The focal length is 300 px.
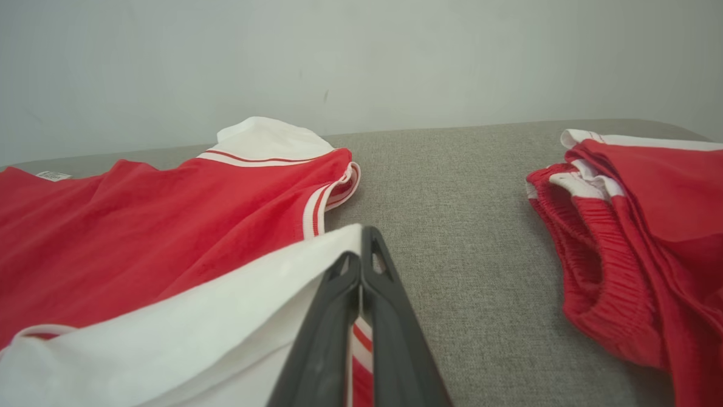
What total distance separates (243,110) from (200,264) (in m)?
0.321

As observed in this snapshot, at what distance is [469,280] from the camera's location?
0.486ft

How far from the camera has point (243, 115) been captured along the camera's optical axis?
0.424 m

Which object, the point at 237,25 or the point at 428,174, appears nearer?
the point at 428,174

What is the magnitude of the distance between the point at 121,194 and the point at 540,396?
265mm

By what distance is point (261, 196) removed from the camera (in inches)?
7.76

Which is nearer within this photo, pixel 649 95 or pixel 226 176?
pixel 226 176

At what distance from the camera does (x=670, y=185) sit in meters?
0.124

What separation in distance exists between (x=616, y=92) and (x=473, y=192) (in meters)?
0.343

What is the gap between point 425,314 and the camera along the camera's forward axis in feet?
0.449

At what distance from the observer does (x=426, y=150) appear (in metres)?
0.249

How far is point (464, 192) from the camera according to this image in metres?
0.201

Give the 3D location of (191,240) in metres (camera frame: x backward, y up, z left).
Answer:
(-0.175, -0.022, 0.098)

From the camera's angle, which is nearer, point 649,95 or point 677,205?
point 677,205

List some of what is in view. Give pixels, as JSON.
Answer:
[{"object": "white sleeve", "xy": [183, 327]}]

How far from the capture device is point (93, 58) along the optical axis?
397 mm

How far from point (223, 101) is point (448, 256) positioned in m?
0.384

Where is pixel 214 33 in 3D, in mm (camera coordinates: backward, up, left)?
(-367, 208, 180)
